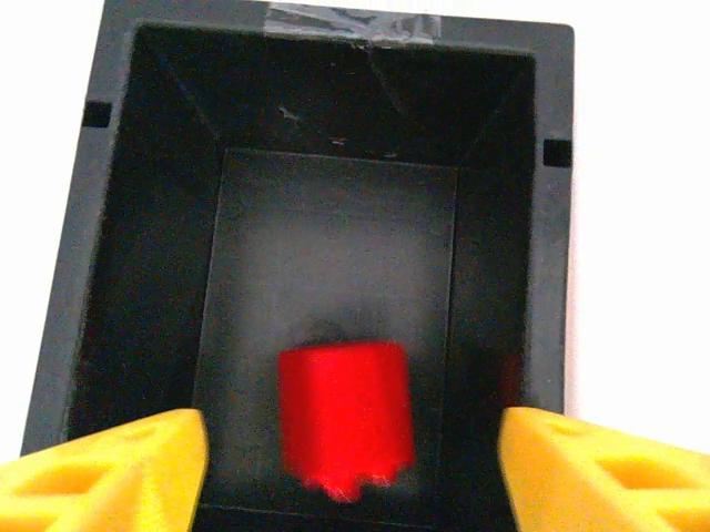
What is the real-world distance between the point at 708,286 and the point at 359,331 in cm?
14.2

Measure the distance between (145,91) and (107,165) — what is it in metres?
0.027

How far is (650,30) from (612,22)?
16 mm

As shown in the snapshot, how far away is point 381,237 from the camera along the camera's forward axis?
17.7cm

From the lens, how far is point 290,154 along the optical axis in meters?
0.181

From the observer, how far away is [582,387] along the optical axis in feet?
0.557

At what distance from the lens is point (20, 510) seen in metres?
0.057

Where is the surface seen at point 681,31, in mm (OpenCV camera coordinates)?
(146, -104, 190)

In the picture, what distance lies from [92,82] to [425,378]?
0.471 ft

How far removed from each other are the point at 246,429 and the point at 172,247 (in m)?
0.076

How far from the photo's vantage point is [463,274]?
159 millimetres

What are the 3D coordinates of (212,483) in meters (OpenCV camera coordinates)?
(-0.052, 0.083, 0.166)

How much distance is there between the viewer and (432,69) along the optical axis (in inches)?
4.57

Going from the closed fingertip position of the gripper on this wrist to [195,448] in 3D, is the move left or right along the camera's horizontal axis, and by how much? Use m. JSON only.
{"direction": "left", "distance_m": 0.032}

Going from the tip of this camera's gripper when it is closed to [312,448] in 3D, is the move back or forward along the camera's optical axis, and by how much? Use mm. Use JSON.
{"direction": "forward", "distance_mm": 28}

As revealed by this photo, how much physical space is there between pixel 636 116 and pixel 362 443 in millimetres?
176

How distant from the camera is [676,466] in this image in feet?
0.213

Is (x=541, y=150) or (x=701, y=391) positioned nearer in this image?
(x=541, y=150)

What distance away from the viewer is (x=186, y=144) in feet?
0.477

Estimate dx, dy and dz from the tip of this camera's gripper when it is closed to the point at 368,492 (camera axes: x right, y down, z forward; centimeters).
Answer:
(0.7, 5.1, 7.2)

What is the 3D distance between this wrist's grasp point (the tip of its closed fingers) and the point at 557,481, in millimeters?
40

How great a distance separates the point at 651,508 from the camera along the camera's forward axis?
56 millimetres

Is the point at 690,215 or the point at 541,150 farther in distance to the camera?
the point at 690,215

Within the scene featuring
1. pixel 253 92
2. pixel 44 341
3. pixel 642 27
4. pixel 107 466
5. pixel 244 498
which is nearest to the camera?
pixel 107 466

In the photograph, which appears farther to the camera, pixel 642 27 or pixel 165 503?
pixel 642 27

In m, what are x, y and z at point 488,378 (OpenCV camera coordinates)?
(0.039, 0.031, 0.121)

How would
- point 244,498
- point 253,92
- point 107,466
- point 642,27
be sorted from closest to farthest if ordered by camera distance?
point 107,466 < point 253,92 < point 244,498 < point 642,27
